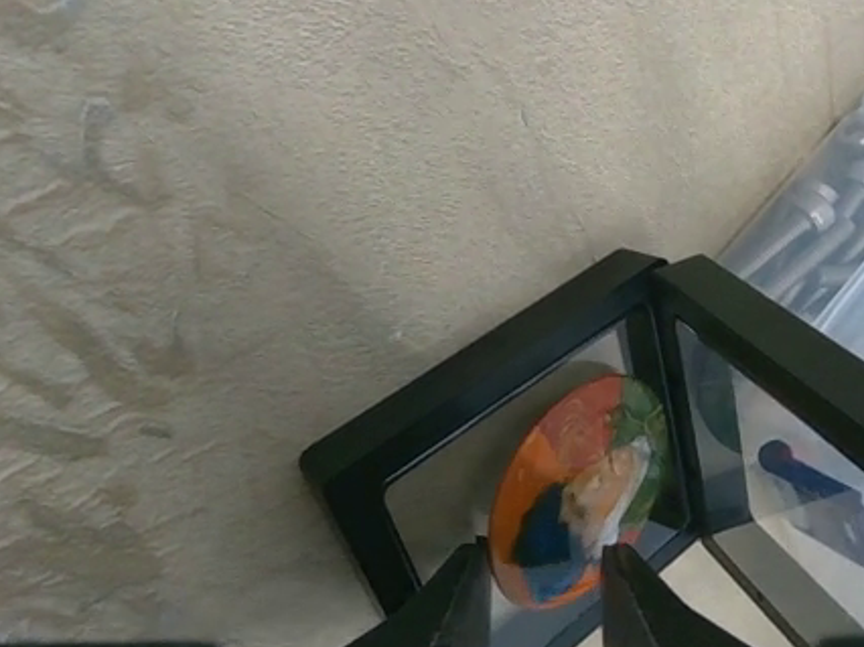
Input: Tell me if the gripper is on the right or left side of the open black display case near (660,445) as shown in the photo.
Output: left
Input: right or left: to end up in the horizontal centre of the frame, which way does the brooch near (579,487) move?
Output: left
